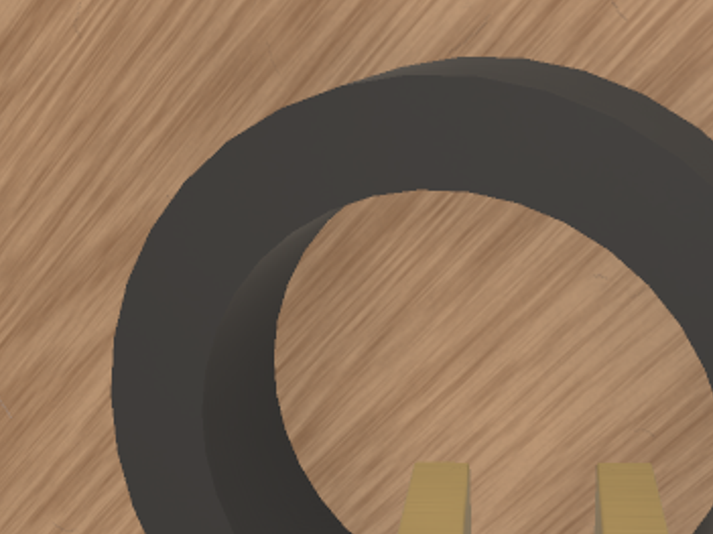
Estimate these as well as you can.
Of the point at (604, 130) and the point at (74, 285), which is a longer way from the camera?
The point at (74, 285)
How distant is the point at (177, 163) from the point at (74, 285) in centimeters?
3.1 cm
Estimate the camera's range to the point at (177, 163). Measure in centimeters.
19.1 cm
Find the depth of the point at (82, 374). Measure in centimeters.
20.9 cm
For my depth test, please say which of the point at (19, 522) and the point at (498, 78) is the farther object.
The point at (19, 522)
